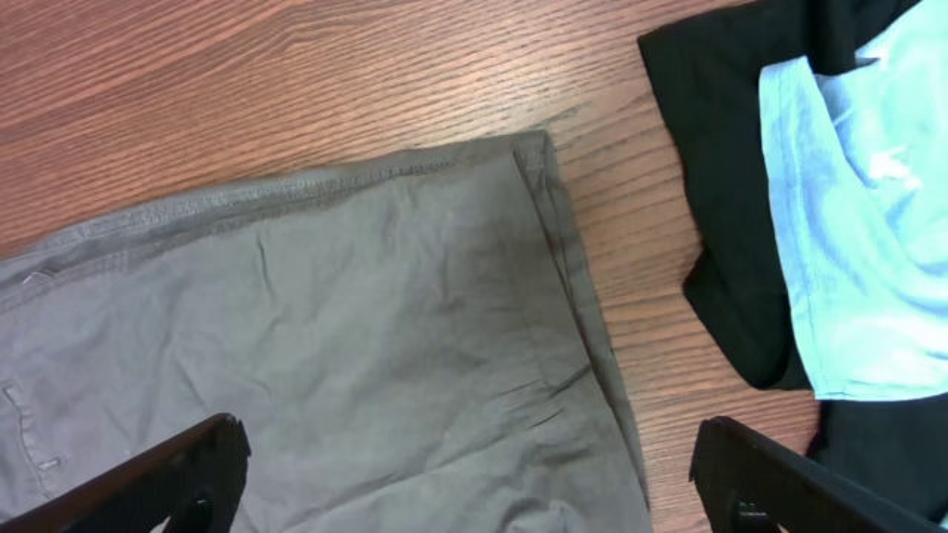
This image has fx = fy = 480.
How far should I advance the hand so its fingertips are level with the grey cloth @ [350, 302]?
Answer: Close to 20.8 cm.
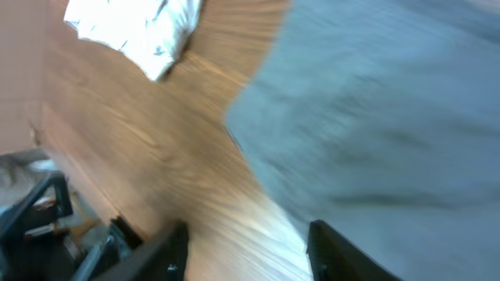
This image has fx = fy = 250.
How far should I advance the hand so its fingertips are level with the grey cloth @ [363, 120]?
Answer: Close to 16.5 cm.
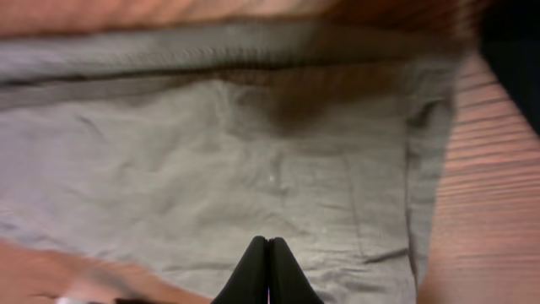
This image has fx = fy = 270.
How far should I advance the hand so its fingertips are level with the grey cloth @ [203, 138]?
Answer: Close to 7.9 cm.
